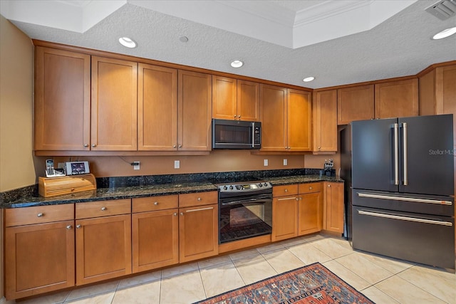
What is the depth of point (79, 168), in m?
2.072
